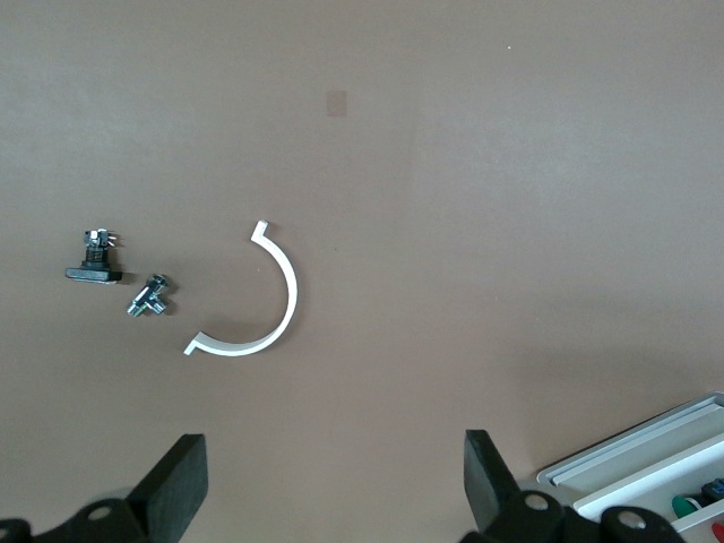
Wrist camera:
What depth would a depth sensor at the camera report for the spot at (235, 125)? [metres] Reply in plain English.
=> Depth: 0.515 metres.
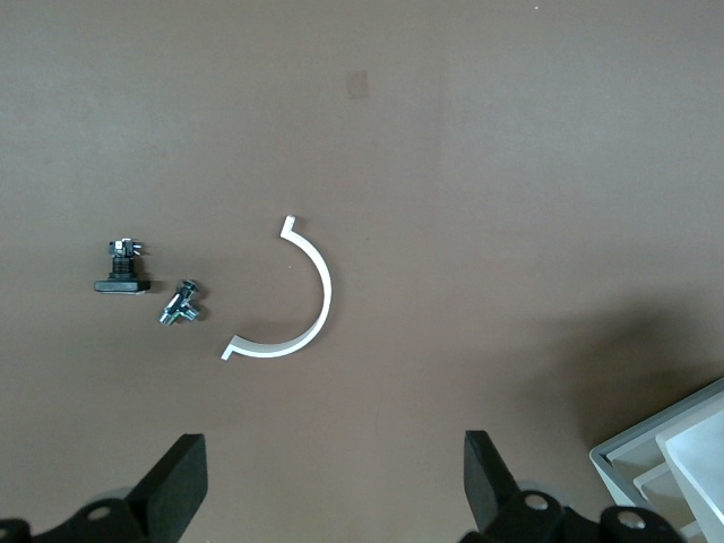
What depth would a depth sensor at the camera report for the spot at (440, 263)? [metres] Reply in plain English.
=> Depth: 0.538 metres.
